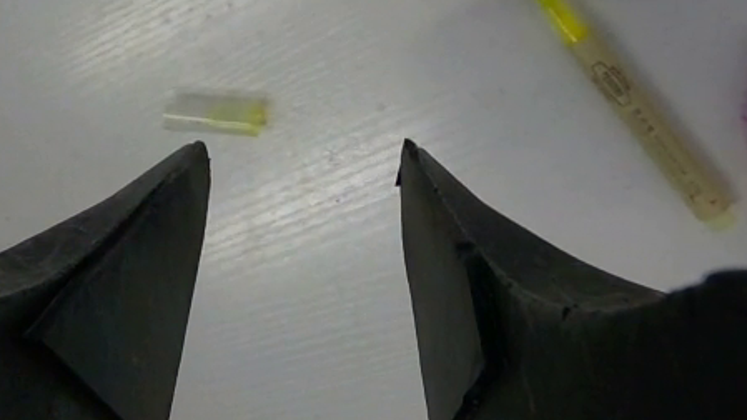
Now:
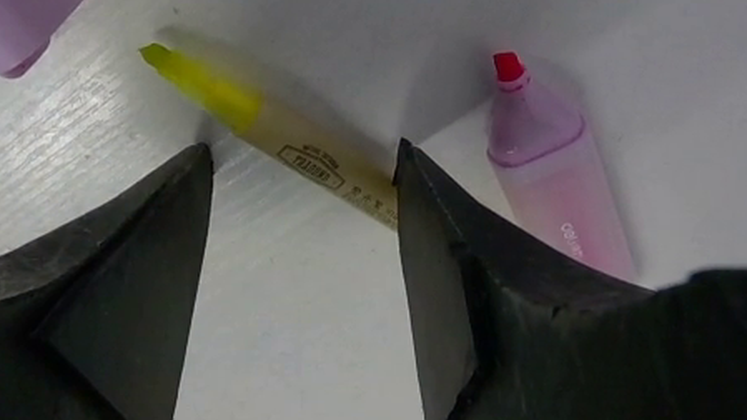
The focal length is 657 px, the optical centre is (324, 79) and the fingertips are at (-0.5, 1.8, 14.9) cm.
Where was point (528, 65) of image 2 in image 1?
out of view
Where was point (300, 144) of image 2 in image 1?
[609, 63]
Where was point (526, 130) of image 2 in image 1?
out of view
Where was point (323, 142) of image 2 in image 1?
[623, 70]
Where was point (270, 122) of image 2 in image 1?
[590, 45]
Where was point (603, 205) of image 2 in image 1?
out of view
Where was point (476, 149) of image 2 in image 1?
[733, 102]
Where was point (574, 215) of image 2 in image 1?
out of view
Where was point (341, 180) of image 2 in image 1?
[629, 101]
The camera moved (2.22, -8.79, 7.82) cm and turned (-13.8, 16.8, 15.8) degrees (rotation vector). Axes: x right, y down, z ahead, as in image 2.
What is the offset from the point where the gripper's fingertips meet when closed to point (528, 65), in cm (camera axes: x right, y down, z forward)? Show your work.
Match in image 1: out of view, so can't triangulate
Estimated depth ≈ 14.8 cm
Right of the camera = (x - centre x) × depth / focal length = (528 - 324) × 14.8 / 657 = 4.6 cm
Down from the camera = (y - centre y) × depth / focal length = (65 - 79) × 14.8 / 657 = -0.3 cm
From the fingertips = (right, down, depth) - fingertips = (4.6, -0.3, 14.8) - (-0.5, 1.8, 14.9) = (5.1, -2.1, -0.1) cm
Between the fingers? no
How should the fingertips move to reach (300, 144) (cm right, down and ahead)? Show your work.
Match in image 1: (609, 63)
Lens distortion: small
Corrected for the turn = (609, 63) rotated by (13.8, -16.8, -15.8) degrees = (374, -141)
Shift in y = -141 - 144 = -285 px
Pixels from centre = -141 - 79 = -220 px
Depth = (focal length × move down - pixels from centre × move ahead) / shift = (657 × (-8.79) - (-220) × 7.82) / (-285) = (-5775.03 - (-1720.4)) / (-285) = -4054.63 / (-285) = 14.2 cm
Right of the camera = (x - centre x) × depth / focal length = (300 - 324) × 14.2 / 657 = -0.5 cm
Down from the camera = (y - centre y) × depth / focal length = (144 - 79) × 14.2 / 657 = 1.4 cm
From the fingertips = (right, down, depth) - fingertips = (-0.5, 1.4, 14.2) - (-0.5, 1.8, 14.9) = (0.0, -0.4, -0.7) cm
Between the fingers? yes
